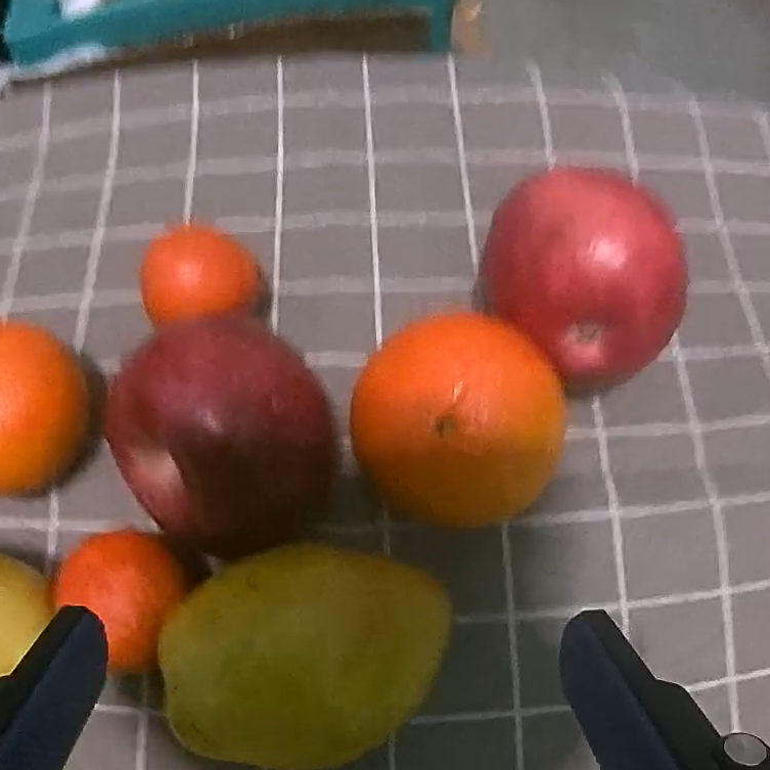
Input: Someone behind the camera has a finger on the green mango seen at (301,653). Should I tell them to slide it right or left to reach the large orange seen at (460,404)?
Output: right
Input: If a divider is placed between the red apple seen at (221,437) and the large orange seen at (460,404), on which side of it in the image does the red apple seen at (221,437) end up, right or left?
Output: left
